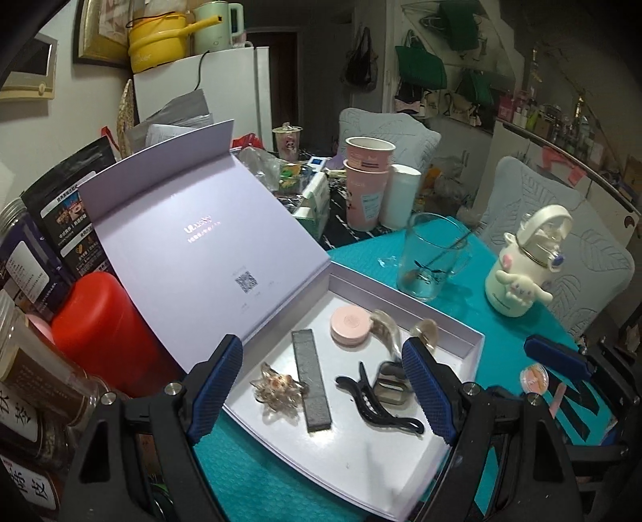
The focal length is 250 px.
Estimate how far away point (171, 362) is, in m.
0.236
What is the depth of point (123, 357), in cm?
16.4
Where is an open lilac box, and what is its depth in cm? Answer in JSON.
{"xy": [462, 353], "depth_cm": 26.7}
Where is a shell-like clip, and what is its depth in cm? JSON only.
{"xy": [277, 388], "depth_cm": 21.6}
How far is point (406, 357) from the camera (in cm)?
10.9
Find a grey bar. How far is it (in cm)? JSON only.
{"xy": [311, 382], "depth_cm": 24.1}
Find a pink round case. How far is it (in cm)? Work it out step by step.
Location: (350, 326)
Endpoints: (342, 346), (357, 306)
Apparent size = sqrt((357 - 342)^2 + (346 - 306)^2) = 43 px
True size ≈ 5.4 cm
Distance from the camera = focal length * true size / apparent size = 250 * 5.4 / 43 = 31.4 cm
